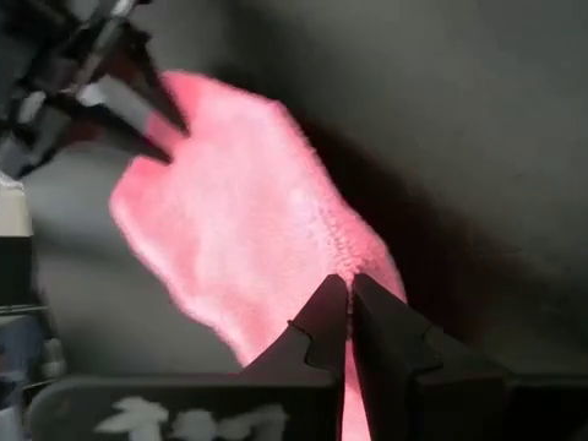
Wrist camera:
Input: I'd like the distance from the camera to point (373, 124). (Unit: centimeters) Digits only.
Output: 20.6
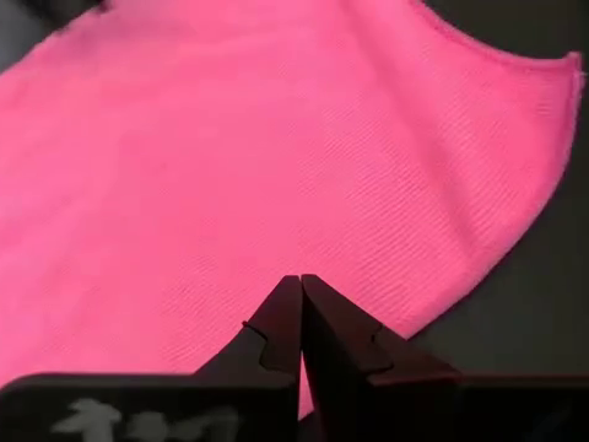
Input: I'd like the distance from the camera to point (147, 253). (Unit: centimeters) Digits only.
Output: 17.9
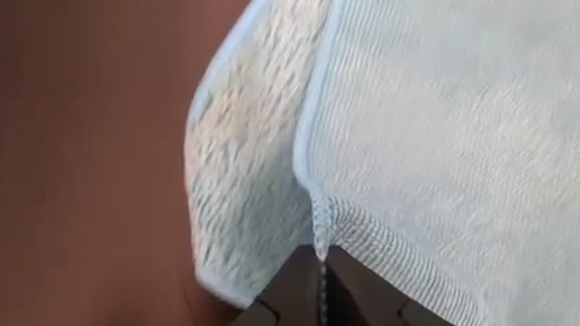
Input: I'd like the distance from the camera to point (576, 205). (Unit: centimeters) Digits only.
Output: 16.0
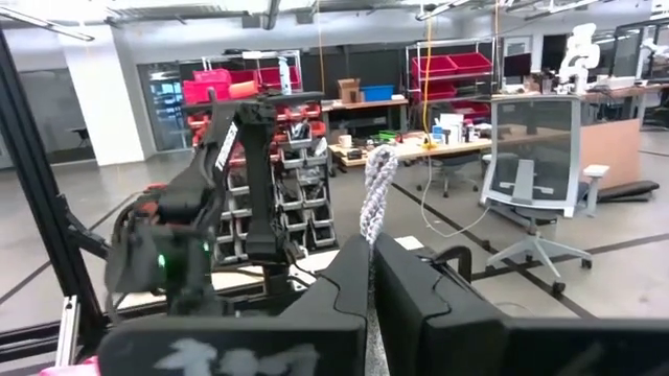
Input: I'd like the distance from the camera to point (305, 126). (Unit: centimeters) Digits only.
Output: 220.3
